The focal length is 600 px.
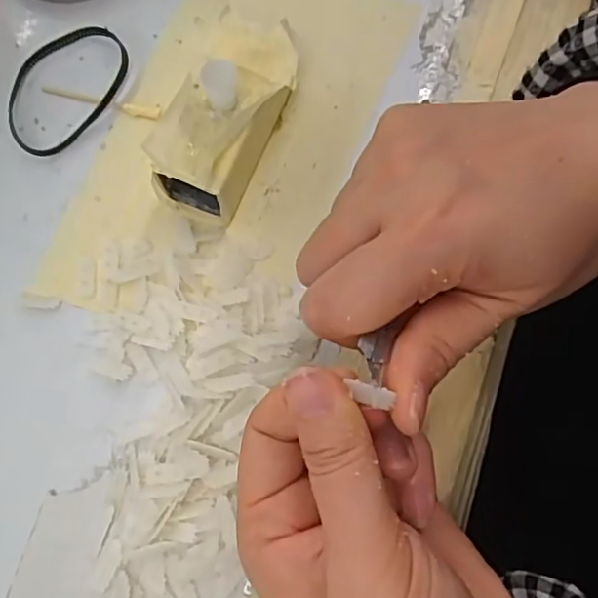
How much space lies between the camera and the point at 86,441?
24.3 cm

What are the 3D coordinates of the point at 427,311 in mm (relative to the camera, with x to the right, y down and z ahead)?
(38, 4, 180)

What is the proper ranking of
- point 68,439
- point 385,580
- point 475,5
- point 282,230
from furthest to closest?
point 475,5 > point 282,230 > point 68,439 > point 385,580

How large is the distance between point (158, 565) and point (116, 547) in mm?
18

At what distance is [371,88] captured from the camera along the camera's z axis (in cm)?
28.9

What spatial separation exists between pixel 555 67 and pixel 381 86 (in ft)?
0.271

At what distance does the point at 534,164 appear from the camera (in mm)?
177

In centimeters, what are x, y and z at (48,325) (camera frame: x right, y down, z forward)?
(-10.8, 1.1, 25.6)

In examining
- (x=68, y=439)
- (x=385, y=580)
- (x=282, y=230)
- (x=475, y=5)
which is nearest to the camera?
(x=385, y=580)

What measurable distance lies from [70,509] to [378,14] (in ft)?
0.877

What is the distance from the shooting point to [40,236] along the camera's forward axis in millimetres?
268

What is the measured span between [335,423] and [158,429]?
0.326ft

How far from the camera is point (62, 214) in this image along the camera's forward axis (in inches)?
10.66

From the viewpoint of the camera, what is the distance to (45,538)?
0.764 feet

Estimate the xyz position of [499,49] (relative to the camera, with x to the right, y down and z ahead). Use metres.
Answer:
(0.095, -0.118, 0.290)

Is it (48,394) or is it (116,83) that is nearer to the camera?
(48,394)

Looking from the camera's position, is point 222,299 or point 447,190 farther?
point 222,299

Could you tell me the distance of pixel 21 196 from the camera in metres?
0.273

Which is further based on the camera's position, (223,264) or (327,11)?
(327,11)

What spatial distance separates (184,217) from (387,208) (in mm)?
120

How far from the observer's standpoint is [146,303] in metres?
0.252

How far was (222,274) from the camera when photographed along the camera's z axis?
259 mm

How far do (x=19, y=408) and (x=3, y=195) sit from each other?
9.8cm
